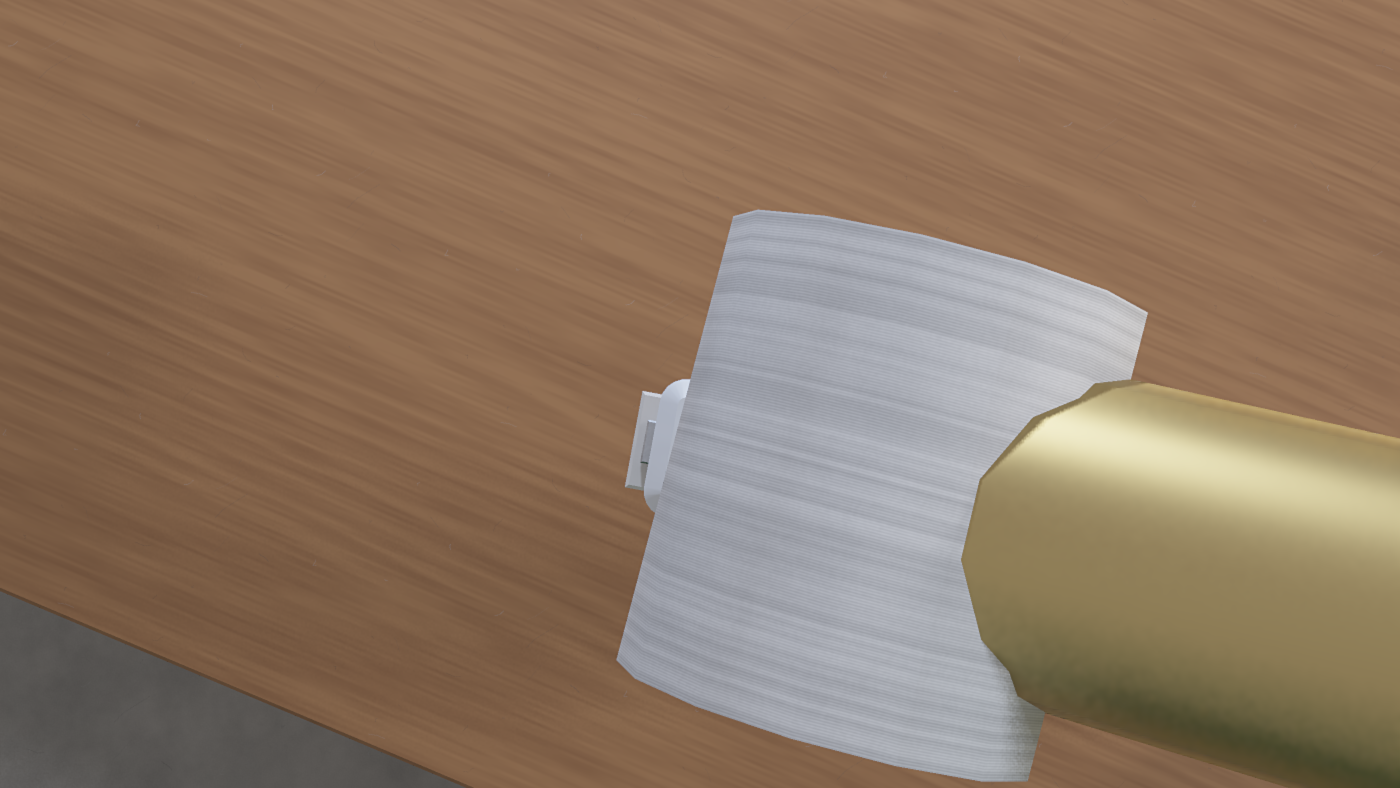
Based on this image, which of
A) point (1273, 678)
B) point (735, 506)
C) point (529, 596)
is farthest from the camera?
point (529, 596)

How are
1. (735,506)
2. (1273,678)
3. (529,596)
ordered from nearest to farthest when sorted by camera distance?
(1273,678), (735,506), (529,596)

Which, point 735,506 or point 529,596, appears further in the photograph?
point 529,596

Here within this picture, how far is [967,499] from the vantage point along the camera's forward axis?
0.293 metres

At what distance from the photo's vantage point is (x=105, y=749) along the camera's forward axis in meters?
1.426

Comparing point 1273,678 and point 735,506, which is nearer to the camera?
point 1273,678

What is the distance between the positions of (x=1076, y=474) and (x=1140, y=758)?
580 millimetres

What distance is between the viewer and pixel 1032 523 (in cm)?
28.9

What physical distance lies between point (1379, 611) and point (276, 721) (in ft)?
4.156

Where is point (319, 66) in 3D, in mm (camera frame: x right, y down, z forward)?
(-183, -157, 835)

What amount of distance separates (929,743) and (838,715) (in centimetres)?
1.7

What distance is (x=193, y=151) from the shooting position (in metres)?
0.834

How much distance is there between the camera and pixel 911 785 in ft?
2.714

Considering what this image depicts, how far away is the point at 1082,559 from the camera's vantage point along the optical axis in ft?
0.937

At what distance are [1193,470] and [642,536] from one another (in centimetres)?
55.9

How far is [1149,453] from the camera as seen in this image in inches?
11.35

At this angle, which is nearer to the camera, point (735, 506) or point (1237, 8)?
point (735, 506)

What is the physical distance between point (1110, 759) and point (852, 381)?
586 millimetres

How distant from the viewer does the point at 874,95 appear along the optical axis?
2.742 feet

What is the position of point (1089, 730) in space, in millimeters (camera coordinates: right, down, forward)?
(185, 160, 828)

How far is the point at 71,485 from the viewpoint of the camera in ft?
2.721

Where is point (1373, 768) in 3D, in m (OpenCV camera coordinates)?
(0.106, 0.059, 0.273)

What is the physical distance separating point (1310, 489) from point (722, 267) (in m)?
0.114
